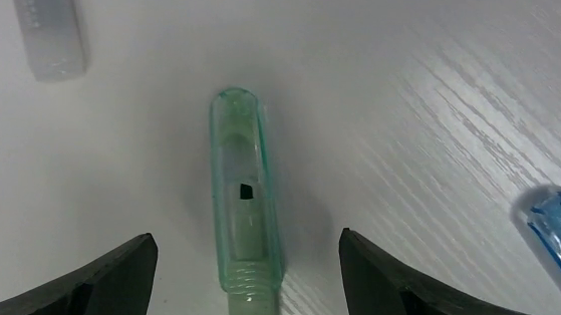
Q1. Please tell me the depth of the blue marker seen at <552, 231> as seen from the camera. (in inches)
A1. about 5.6 inches

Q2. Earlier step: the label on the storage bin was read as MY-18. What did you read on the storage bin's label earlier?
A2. MY-18

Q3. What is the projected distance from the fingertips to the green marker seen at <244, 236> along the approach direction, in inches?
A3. about 0.3 inches

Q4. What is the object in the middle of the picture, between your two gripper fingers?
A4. It is a slim, see-through green object that looks like a capped marker.

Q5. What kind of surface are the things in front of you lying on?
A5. A pale grey, shiny flat surface

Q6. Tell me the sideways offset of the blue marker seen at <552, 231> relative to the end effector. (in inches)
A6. 4.3 inches right

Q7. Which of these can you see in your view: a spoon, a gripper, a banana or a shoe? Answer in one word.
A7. Gripper

